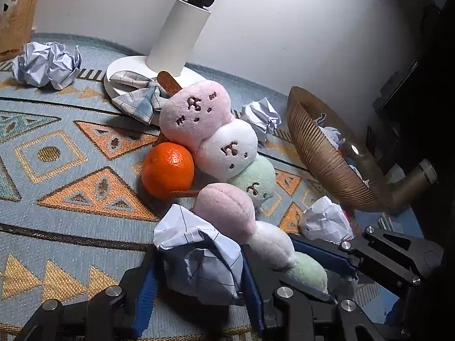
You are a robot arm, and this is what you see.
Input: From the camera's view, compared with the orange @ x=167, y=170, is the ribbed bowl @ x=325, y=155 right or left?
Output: Right.
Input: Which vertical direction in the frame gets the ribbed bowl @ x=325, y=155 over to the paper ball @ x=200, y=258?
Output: Down.
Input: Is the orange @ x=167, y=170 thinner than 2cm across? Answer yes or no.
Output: No.
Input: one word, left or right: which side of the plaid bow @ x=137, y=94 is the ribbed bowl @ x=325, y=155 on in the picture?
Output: Right.
